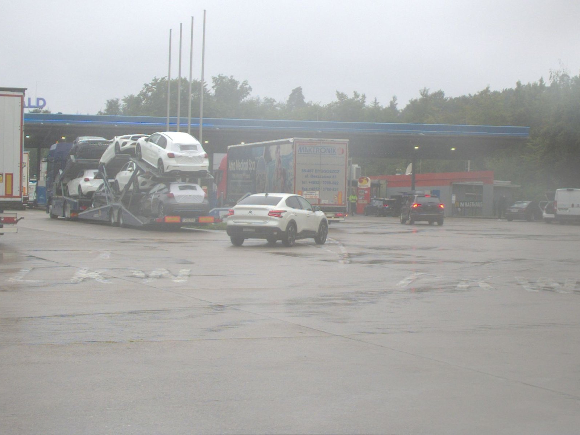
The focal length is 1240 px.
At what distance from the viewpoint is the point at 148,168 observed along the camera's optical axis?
47.8 m

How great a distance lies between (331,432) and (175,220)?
3758 centimetres

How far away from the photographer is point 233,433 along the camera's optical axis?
305 inches

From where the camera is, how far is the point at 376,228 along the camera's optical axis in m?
55.2

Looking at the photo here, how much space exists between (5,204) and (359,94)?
26.2m

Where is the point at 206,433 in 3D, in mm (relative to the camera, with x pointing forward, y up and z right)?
(7724, -1334, -516)

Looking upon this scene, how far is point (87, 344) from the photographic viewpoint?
457 inches

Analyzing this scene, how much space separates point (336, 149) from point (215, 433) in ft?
157

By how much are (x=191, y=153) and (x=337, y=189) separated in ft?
37.9

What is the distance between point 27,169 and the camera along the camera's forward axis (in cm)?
3173

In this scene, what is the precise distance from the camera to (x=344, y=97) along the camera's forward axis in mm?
55192

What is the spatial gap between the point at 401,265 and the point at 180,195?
808 inches

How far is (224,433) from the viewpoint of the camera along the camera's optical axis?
7781 mm

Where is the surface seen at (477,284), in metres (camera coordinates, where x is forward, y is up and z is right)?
(20.88, -1.12, 3.16)

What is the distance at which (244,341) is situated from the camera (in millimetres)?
12370

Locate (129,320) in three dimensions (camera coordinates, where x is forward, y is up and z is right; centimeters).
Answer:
(1382, -114, -179)

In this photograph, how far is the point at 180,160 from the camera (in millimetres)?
45300

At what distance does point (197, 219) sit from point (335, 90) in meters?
12.2
